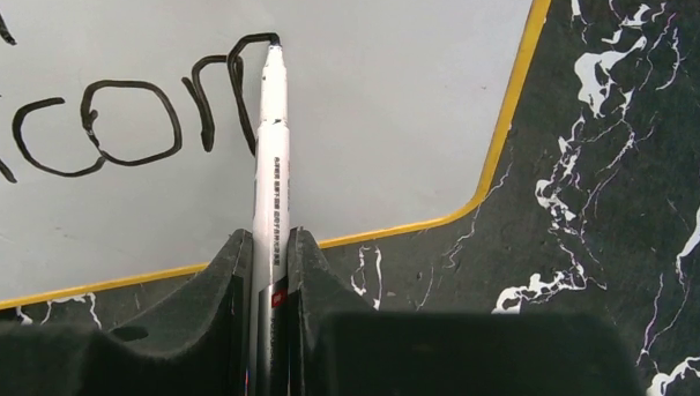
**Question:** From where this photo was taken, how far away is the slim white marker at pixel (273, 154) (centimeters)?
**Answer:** 14.1 centimeters from the camera.

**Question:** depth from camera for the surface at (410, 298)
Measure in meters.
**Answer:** That's 0.305 meters.

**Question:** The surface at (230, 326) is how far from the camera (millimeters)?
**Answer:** That's 87 millimeters.

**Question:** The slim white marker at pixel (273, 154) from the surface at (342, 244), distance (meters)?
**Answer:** approx 0.164 meters

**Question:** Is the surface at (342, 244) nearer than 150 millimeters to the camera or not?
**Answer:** no

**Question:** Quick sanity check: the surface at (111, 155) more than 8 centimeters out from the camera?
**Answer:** yes

